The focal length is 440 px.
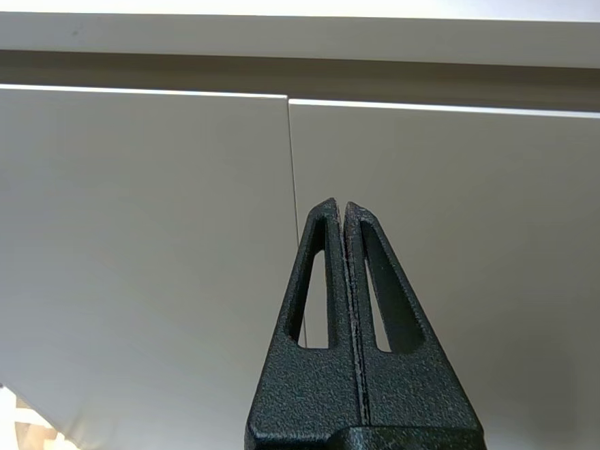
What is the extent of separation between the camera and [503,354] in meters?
0.431

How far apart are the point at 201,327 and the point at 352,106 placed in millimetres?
308

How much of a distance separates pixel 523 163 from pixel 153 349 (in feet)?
1.463

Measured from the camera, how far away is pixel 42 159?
1.095 feet

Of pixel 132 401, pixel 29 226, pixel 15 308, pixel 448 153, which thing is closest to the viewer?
pixel 448 153

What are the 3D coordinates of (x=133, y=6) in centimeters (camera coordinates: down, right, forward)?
(-12.5, -9.5, 25.3)

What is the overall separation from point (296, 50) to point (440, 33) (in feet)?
0.257

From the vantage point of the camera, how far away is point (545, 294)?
0.359 meters

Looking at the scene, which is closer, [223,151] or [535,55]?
[535,55]

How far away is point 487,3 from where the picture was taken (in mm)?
237

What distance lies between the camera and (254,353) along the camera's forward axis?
1.632ft

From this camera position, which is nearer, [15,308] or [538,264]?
[538,264]

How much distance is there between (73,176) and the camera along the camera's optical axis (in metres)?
0.341

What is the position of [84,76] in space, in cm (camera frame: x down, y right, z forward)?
(-9.6, -13.8, 28.5)

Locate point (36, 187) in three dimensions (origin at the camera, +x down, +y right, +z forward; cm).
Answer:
(-3.0, -21.1, 35.5)

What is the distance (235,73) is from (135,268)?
226 mm

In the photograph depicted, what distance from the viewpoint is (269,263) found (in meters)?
0.379

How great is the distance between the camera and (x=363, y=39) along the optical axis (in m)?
0.242

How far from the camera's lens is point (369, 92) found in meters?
0.266

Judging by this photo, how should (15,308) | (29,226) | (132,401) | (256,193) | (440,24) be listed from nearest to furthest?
(440,24)
(256,193)
(29,226)
(15,308)
(132,401)

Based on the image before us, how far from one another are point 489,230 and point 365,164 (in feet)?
0.351

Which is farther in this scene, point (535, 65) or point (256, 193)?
point (256, 193)

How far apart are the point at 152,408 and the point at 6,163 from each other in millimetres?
460
